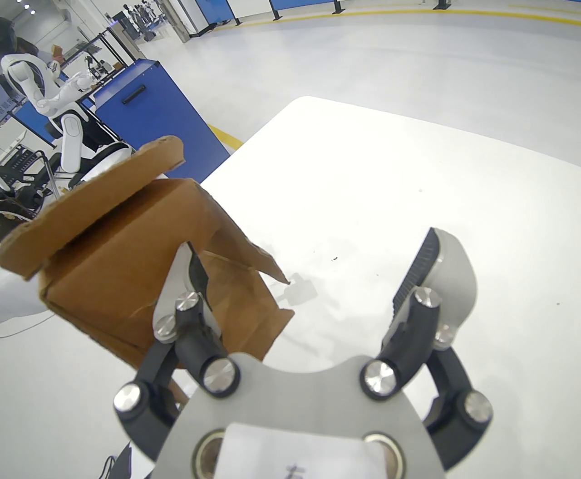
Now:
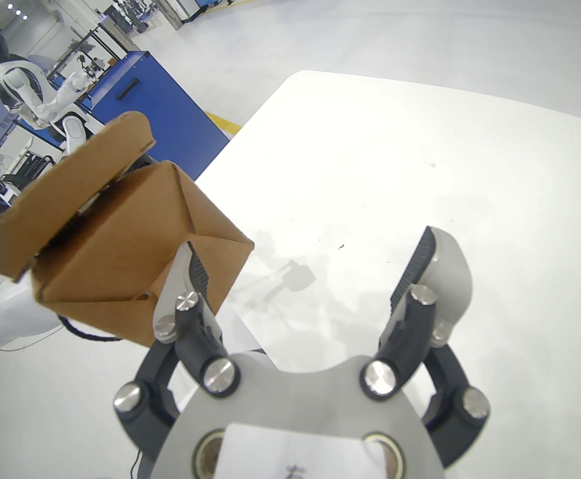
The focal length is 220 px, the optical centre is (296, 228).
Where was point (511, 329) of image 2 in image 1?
[490, 344]
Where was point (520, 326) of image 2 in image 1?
[498, 341]
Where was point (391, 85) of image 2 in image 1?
[387, 117]
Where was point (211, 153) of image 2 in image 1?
[209, 163]
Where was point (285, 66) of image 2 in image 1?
[287, 88]
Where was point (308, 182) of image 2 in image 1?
[308, 198]
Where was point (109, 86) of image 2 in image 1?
[115, 90]
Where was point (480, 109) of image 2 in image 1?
[466, 146]
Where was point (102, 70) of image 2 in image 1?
[107, 73]
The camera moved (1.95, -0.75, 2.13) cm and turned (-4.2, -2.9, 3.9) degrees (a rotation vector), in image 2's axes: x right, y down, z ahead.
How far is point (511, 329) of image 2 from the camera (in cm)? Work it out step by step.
Match in image 1: (490, 344)
Lens distortion: too large to triangulate
Depth by eye ≈ 24.4 cm
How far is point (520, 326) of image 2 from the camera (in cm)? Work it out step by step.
Match in image 1: (498, 341)
Lens distortion: too large to triangulate
Depth by eye ≈ 24.2 cm
